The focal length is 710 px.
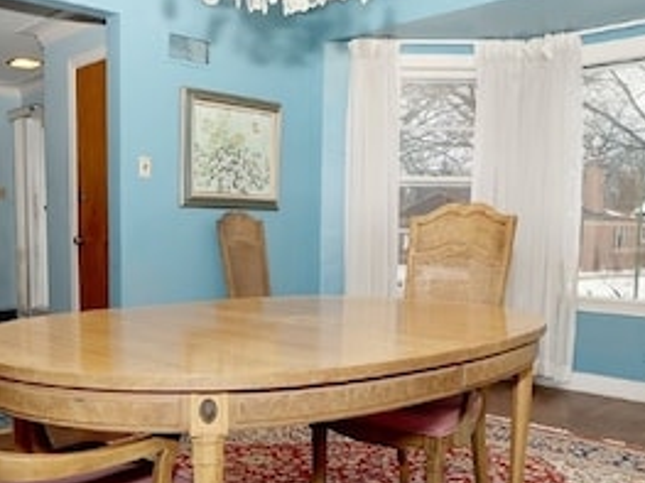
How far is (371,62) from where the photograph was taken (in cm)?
469

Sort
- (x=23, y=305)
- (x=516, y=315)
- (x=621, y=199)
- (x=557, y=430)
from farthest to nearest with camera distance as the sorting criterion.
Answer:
(x=23, y=305)
(x=621, y=199)
(x=557, y=430)
(x=516, y=315)

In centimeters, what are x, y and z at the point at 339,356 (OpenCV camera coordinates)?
(3, 25, 150)

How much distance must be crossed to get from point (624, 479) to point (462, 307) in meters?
1.05

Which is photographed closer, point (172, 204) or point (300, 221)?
point (172, 204)

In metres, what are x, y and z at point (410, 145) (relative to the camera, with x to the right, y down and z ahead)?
(0.58, -0.63, 4.95)

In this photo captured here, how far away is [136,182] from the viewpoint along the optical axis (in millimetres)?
3820

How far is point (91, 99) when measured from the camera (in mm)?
4679

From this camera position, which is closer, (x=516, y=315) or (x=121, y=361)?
(x=121, y=361)

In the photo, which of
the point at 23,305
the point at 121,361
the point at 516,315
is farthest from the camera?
the point at 23,305

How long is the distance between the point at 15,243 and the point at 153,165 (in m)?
3.50

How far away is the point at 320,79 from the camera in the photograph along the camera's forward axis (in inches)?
189

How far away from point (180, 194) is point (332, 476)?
1.94 meters

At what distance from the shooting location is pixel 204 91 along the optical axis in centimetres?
409

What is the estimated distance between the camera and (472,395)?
214cm

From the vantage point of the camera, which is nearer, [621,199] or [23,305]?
[621,199]

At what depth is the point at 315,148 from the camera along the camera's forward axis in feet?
15.8

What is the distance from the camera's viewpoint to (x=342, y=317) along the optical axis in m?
2.13

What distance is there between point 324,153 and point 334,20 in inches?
32.6

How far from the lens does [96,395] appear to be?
1238 mm

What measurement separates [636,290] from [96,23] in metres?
3.74

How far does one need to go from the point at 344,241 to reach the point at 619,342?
181 centimetres

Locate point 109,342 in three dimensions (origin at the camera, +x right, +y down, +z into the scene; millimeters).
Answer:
(-491, 232, 1566)
